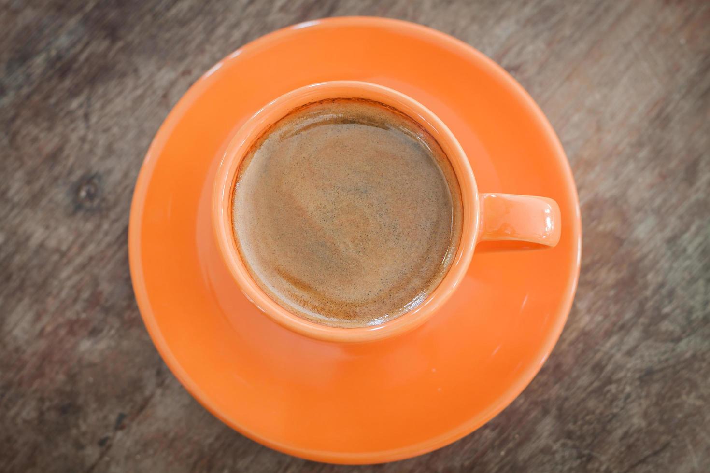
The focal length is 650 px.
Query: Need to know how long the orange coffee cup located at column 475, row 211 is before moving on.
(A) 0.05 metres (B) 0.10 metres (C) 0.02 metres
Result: B
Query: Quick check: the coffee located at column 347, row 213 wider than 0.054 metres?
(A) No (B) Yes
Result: B
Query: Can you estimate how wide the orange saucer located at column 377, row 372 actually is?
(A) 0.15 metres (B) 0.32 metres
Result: A
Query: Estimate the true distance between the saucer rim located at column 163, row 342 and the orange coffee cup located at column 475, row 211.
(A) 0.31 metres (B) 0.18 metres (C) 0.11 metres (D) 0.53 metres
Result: C
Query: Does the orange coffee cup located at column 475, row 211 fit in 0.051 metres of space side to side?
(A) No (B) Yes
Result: A
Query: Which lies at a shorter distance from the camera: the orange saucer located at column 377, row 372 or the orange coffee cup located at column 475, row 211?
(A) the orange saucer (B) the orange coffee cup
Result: B
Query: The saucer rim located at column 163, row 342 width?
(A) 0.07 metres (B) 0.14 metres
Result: B
